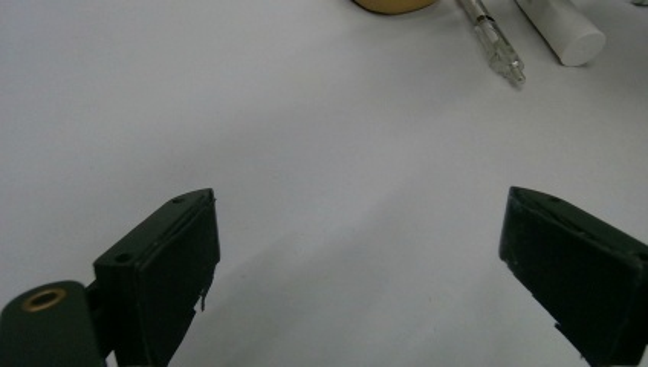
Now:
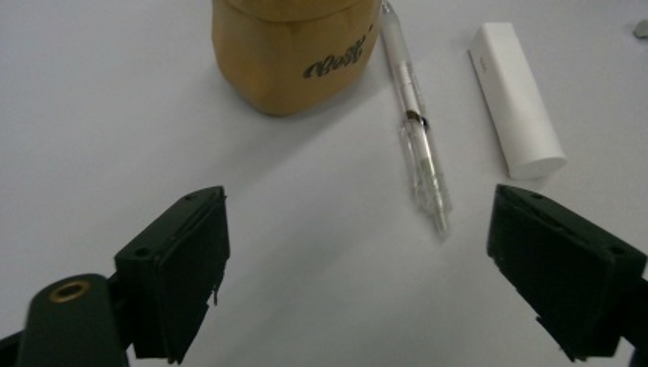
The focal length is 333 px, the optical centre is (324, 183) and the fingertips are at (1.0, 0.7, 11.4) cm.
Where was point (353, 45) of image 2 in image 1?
out of view
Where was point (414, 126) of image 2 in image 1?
[484, 22]
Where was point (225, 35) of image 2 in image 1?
out of view
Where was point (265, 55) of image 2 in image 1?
out of view
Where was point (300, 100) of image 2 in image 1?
out of view
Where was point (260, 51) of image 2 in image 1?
out of view
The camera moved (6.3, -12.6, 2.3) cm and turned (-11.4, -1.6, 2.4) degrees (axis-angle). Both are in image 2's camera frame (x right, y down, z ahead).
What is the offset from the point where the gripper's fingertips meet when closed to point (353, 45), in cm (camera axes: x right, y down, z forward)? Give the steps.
In image 1: out of view, so can't triangulate
Depth ≈ 15.0 cm
Right of the camera = (x − centre x) × depth ÷ focal length = (353 − 324) × 15.0 ÷ 333 = 1.3 cm
Down from the camera = (y − centre y) × depth ÷ focal length = (45 − 183) × 15.0 ÷ 333 = -6.2 cm
Offset = (right, down, depth) − fingertips = (1.3, -6.2, 15.0) − (1.0, 0.7, 11.4) = (0.3, -6.9, 3.6) cm
Between the fingers? no
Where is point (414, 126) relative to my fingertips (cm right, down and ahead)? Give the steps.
In image 1: (484, 22)
Lens distortion: small
Without the rotation = (484, 22) rotated by (11.4, 1.6, -2.4) degrees = (509, -81)
Shift in y = -81 − 126 = -207 px
Pixels from centre = -81 − 183 = -264 px
Depth = (focal length × move down − pixels from centre × move ahead) ÷ shift = (333 × (-12.6) − (-264) × 2.3) ÷ (-207) = (-4195.8 − (-607.2)) ÷ (-207) = -3588.6 ÷ (-207) = 17.3 cm
Right of the camera = (x − centre x) × depth ÷ focal length = (414 − 324) × 17.3 ÷ 333 = 4.7 cm
Down from the camera = (y − centre y) × depth ÷ focal length = (126 − 183) × 17.3 ÷ 333 = -3.0 cm
Offset = (right, down, depth) − fingertips = (4.7, -3.0, 17.3) − (1.0, 0.7, 11.4) = (3.7, -3.7, 5.9) cm
Between the fingers? no
